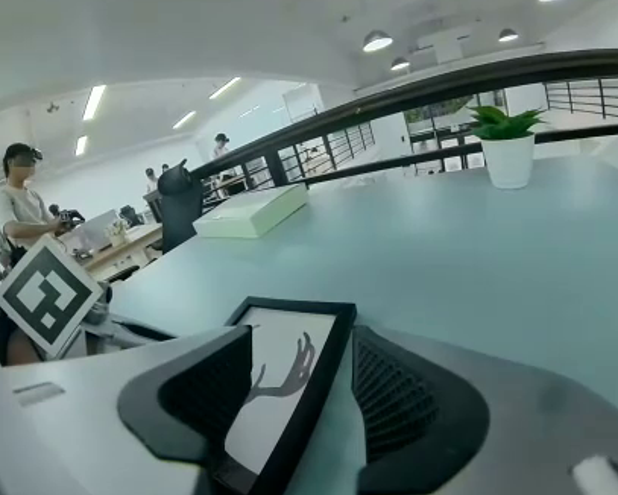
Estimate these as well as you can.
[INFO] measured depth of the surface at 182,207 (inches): 45.6
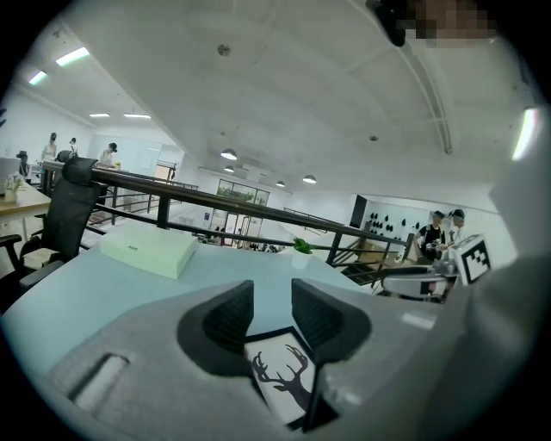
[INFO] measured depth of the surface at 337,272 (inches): 27.6
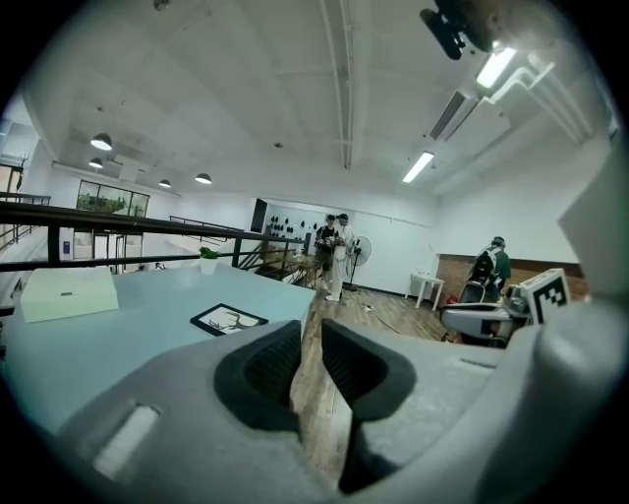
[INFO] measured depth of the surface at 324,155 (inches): 148.3
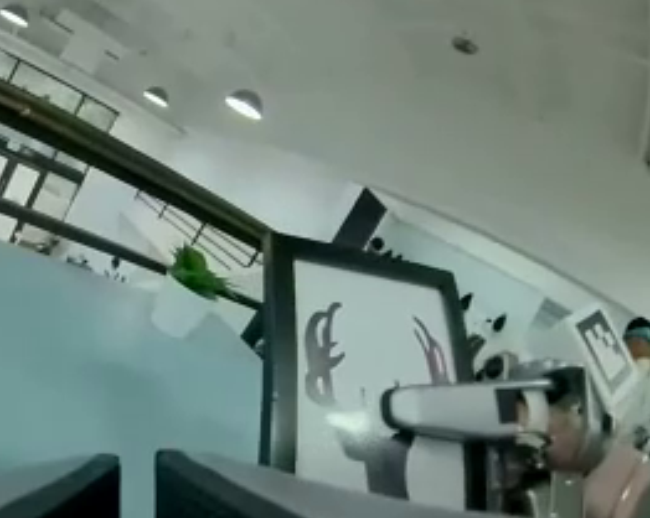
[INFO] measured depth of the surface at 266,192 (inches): 212.0
